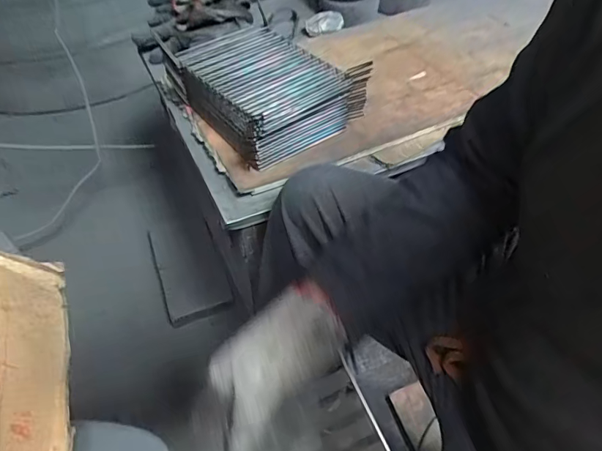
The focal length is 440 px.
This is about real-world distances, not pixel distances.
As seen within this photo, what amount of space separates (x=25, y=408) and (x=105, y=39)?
4.778ft

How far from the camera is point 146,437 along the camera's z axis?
286 millimetres

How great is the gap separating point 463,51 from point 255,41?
48.6 centimetres

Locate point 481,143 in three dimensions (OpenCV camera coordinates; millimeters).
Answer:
(159, -72, 388)

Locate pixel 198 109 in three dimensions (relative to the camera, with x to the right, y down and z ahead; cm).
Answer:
(-17.6, -20.0, 75.7)

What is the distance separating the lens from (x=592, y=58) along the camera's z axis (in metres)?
0.282

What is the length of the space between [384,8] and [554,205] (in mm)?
923

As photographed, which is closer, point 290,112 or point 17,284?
point 17,284

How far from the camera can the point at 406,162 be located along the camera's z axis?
0.732m

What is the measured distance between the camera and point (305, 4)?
1121 mm

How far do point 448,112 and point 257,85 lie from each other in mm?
355

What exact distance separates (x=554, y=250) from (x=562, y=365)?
0.246 ft

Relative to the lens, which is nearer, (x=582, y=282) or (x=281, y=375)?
(x=582, y=282)

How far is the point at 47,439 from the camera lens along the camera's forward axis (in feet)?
0.714

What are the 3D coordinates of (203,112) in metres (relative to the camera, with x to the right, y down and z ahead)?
(-0.165, -0.191, 0.743)

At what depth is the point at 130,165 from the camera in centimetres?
114.1

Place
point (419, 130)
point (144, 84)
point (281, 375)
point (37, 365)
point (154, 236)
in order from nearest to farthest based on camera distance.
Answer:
point (37, 365) < point (281, 375) < point (419, 130) < point (154, 236) < point (144, 84)

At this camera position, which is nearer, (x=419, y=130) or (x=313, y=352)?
(x=313, y=352)

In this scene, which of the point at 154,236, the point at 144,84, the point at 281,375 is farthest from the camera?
the point at 144,84

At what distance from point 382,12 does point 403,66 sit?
0.257 metres

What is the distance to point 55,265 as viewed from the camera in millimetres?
290

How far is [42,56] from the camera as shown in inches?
51.42

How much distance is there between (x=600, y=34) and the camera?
0.899 feet
